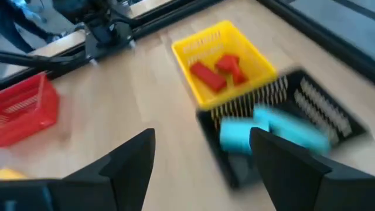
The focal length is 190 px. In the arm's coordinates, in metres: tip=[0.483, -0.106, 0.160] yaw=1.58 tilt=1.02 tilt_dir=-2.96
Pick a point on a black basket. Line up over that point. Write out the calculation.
Black basket: pixel (328, 117)
Going straight down, the gripper lands at: (229, 193)
Gap right in the image: about 0.132 m
Gap up in the image: about 0.073 m
Image right, in the arm's axes = (cos(yaw), sin(yaw)) = (cos(1.58), sin(1.58)) = (-0.009, 1.000)
Image up, in the arm's axes = (-sin(yaw), cos(yaw)) = (-1.000, -0.009)
Move = gap right * image right + gap up * image up = 0.132 * (-0.009, 1.000) + 0.073 * (-1.000, -0.009) = (-0.074, 0.131) m
Target = tip + move = (0.483, -0.106) + (-0.074, 0.131) = (0.409, 0.025) m
Distance to move = sqrt((-0.074)^2 + 0.131^2) = 0.150 m
Lined up before moving (within 0.02 m)? 0.150 >= 0.02, so no
